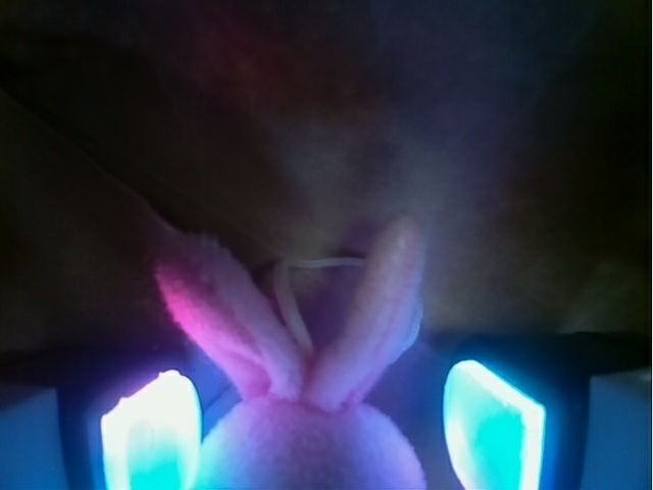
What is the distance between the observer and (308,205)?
7.6 centimetres

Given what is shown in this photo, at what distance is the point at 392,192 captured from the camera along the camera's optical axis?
2.99 inches

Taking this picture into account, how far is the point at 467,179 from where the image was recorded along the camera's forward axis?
0.074 meters

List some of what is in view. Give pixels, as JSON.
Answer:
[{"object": "pink bunny", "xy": [311, 444]}]

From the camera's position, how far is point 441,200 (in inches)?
2.98

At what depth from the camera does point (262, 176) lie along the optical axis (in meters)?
0.075

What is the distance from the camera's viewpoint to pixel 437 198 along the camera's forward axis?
7.6 centimetres

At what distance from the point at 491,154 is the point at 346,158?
3.2cm

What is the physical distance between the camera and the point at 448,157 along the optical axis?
0.074 metres

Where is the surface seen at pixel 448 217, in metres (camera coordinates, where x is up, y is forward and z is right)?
(0.007, 0.076, 0.031)

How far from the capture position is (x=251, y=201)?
0.248ft

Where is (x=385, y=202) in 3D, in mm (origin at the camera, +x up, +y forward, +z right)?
(11, 76, 17)
